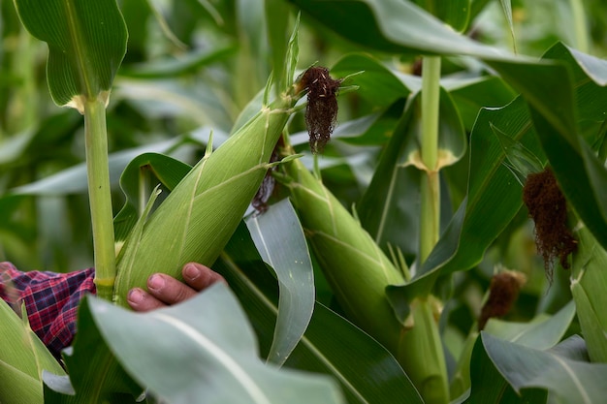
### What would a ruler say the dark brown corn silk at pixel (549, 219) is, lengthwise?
8.5 centimetres

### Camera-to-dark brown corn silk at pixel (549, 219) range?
94.2 centimetres

